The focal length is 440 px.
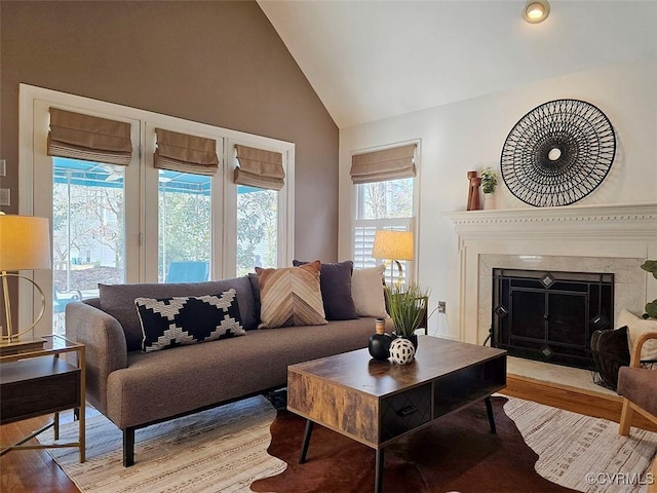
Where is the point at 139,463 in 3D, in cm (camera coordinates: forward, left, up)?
(212, 91, -104)

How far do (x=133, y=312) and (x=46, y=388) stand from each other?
64 cm

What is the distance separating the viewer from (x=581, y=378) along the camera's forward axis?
348 centimetres

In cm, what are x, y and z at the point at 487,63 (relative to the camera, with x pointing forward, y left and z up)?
(399, -143, 166)

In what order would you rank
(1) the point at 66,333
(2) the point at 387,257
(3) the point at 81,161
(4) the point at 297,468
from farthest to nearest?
(2) the point at 387,257
(3) the point at 81,161
(1) the point at 66,333
(4) the point at 297,468

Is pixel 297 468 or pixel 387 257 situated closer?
pixel 297 468

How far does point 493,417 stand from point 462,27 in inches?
123

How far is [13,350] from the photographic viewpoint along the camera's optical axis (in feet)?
6.88

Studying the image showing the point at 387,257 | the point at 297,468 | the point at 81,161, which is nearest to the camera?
the point at 297,468

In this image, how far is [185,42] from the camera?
4004 millimetres

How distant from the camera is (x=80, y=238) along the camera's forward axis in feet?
11.3

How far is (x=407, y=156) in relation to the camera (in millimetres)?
4816

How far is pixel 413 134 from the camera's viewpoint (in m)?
4.84

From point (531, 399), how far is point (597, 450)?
81 cm

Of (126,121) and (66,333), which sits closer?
(66,333)

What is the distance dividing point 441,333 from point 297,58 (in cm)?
339

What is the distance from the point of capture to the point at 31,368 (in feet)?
7.13

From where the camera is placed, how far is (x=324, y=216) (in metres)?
5.42

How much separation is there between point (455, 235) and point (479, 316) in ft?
2.72

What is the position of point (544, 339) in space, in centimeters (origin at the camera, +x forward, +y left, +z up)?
(385, -188, -81)

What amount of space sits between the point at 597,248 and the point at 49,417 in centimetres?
408

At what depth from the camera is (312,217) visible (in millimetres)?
5266

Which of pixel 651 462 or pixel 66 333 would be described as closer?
pixel 651 462
